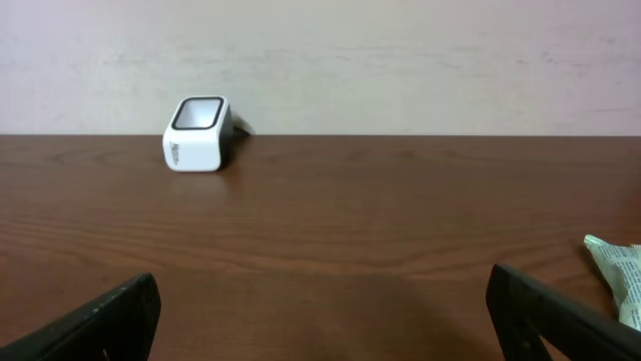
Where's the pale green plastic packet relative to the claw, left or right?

Right

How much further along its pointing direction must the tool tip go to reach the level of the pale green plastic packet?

16.4 cm

